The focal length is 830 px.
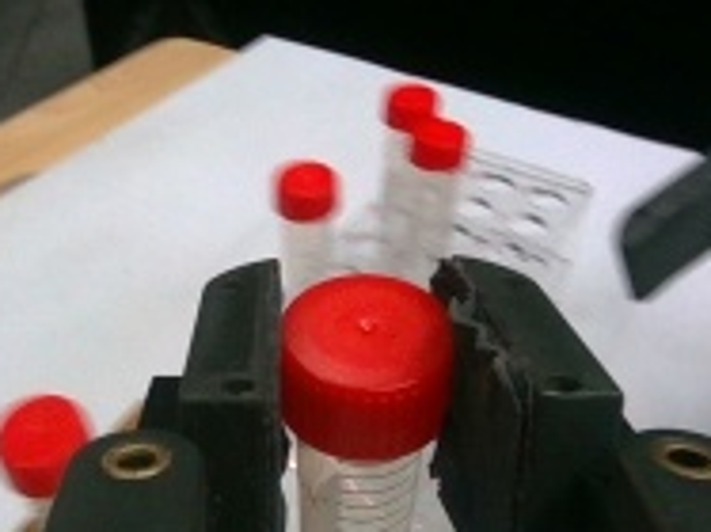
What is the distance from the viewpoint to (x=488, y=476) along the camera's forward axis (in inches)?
3.29

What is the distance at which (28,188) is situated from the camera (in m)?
0.48

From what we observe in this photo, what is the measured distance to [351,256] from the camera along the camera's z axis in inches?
12.97

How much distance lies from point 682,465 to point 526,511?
14mm

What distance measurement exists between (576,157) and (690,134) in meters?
0.56

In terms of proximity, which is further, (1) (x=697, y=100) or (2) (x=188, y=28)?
(2) (x=188, y=28)

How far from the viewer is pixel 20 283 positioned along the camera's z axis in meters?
0.41

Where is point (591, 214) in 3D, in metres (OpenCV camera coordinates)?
(0.134, -0.029, 0.490)

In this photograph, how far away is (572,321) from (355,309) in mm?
333

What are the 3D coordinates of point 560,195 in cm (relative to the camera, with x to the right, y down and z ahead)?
(9.0, -3.1, 37.6)

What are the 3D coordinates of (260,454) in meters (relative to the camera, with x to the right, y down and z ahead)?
(-0.009, 0.018, 0.076)

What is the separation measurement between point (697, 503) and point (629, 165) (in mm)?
495

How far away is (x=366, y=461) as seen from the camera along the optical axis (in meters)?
0.09

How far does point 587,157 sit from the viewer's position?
54.2 centimetres

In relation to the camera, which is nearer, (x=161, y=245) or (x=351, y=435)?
(x=351, y=435)

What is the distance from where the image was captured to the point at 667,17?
98.2cm

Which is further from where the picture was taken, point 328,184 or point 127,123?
point 127,123

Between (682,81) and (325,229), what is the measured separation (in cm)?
85.7

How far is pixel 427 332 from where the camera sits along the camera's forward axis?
9.7 cm

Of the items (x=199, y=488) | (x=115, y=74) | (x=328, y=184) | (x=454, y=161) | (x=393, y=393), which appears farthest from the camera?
(x=115, y=74)

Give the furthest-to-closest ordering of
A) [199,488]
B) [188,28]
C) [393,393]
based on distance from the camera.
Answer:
[188,28] → [393,393] → [199,488]

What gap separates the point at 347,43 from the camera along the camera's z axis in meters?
1.33
